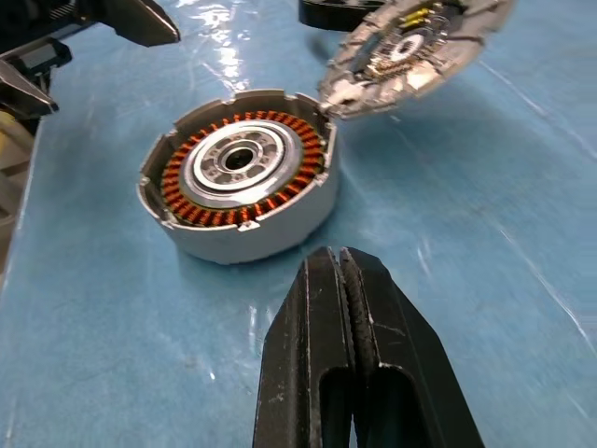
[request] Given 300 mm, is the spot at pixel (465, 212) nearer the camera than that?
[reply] Yes
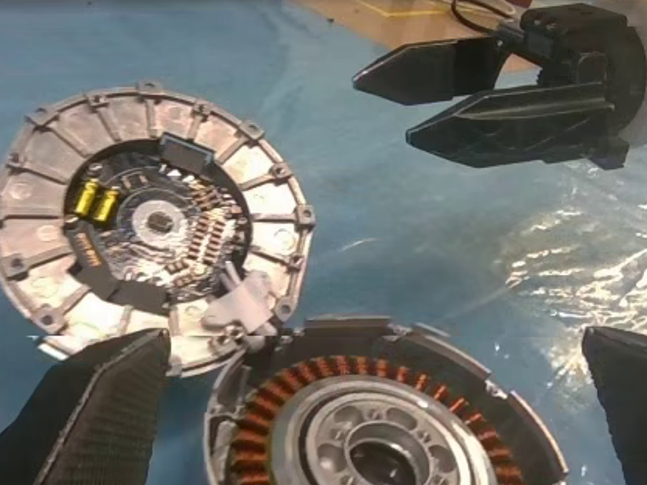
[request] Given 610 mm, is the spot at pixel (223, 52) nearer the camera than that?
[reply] Yes
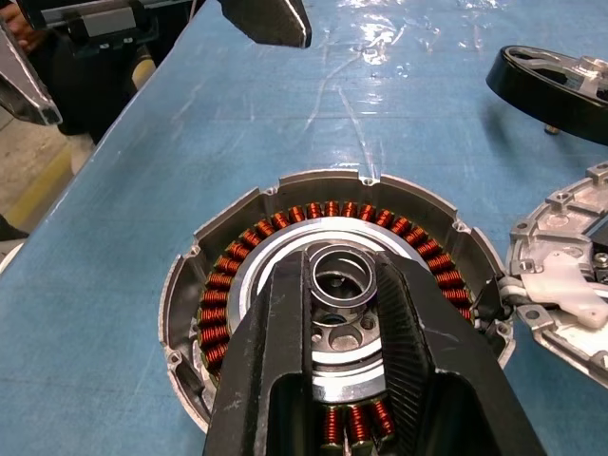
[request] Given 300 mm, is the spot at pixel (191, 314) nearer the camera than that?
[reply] Yes
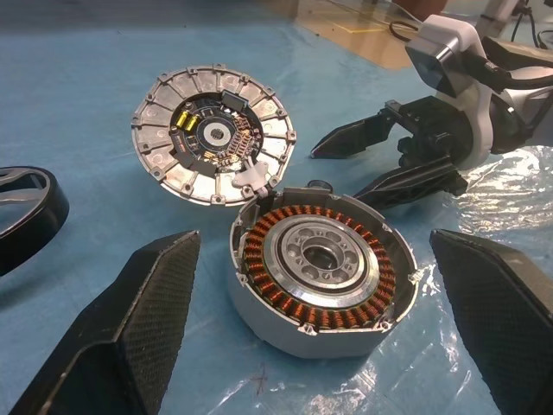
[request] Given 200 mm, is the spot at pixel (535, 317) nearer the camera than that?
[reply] Yes
